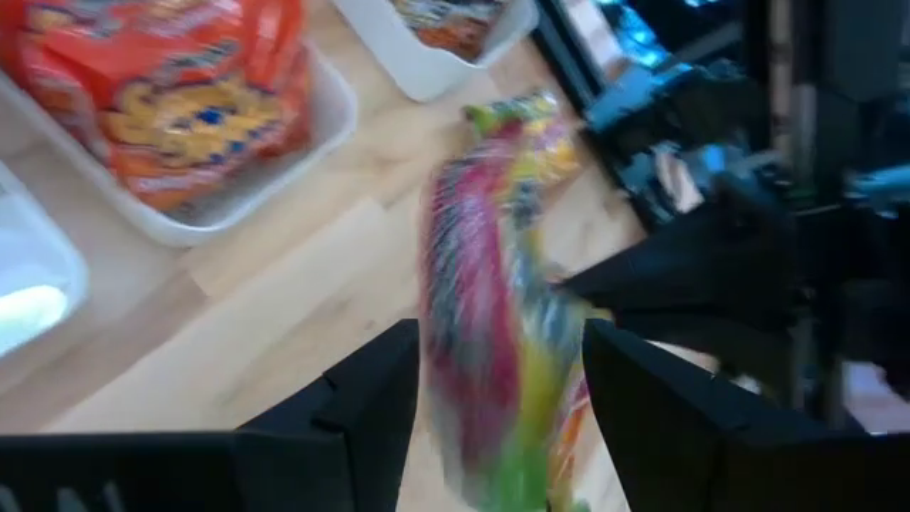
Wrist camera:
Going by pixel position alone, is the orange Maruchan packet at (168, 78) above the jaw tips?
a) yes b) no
a) yes
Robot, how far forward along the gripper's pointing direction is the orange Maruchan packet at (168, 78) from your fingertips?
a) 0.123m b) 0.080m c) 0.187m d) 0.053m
a) 0.123m
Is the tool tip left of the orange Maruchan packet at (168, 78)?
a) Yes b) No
b) No
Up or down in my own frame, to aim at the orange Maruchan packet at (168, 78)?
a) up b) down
a) up
